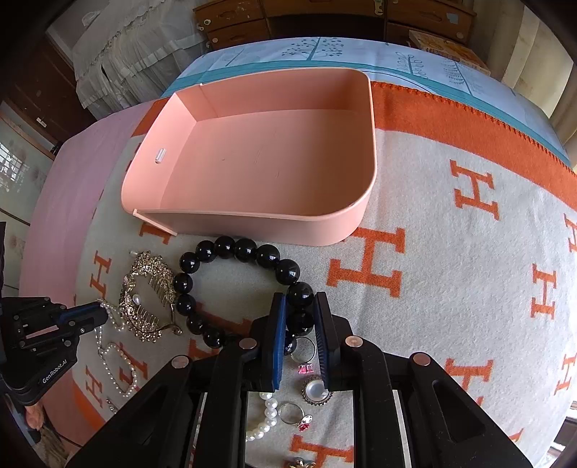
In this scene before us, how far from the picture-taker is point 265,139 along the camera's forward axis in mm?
168

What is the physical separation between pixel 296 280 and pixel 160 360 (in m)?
0.132

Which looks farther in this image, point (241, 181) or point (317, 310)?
point (241, 181)

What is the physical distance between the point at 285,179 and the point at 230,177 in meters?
0.046

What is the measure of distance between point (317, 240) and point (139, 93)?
1.652 m

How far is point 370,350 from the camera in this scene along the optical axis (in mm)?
74

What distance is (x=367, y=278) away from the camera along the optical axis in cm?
12.9

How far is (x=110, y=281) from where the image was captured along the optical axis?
0.545 feet

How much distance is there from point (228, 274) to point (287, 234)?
0.055 meters

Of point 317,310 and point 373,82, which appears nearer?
point 317,310

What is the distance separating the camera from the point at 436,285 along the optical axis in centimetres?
11.9

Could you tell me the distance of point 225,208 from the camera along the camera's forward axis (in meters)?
0.156

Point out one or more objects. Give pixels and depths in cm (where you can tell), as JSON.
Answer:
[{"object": "black bead bracelet", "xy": [245, 250]}, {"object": "empty pink tray", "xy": [274, 227], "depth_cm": 11.1}]

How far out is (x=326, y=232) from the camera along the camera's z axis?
11.4 centimetres

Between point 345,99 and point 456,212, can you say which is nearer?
point 456,212

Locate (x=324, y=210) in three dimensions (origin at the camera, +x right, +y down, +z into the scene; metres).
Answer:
(0.017, -0.025, 0.143)

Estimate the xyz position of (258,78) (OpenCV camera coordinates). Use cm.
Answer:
(-3.3, -14.0, 14.1)

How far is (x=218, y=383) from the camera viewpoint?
57mm
